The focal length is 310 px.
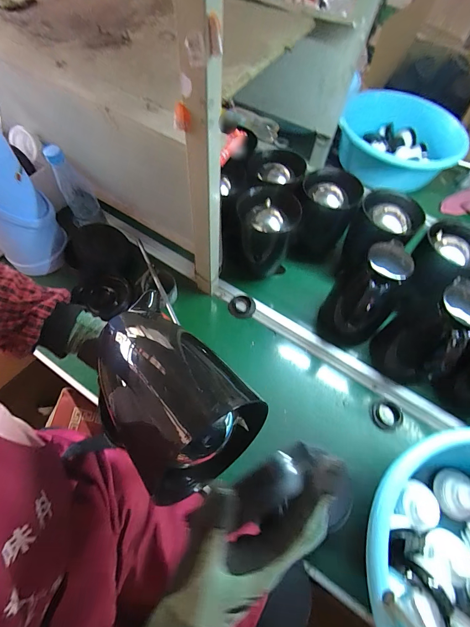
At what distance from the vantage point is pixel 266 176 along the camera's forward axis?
0.71m

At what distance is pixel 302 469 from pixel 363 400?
44.1cm

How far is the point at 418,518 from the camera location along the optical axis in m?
0.49

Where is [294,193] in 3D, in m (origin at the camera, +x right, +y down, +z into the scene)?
(0.124, -0.251, 0.647)

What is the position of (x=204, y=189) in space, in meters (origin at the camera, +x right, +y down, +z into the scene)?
(-0.050, -0.204, 0.511)

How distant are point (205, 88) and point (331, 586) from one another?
71.1cm

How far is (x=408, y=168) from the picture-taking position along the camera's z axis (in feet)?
2.86

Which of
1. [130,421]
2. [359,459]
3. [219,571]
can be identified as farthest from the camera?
[359,459]

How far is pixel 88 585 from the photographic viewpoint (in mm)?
357

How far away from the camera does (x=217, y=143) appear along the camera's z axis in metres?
0.44

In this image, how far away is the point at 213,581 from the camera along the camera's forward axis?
0.678 ft

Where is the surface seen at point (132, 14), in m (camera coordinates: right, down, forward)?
(-0.217, -0.636, 0.661)

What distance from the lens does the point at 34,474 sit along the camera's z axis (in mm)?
297

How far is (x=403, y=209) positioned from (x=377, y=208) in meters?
0.05

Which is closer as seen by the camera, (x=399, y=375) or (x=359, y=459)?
(x=359, y=459)

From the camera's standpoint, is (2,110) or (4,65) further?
(2,110)

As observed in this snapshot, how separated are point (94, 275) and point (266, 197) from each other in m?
0.41

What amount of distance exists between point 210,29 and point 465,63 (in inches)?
86.42

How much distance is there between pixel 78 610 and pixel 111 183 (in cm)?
71.8

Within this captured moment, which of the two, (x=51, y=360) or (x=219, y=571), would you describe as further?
(x=51, y=360)

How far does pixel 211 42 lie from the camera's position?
31.7cm

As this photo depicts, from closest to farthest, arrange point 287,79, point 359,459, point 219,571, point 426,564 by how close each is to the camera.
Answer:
point 219,571, point 426,564, point 359,459, point 287,79

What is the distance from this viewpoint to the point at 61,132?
0.66 m
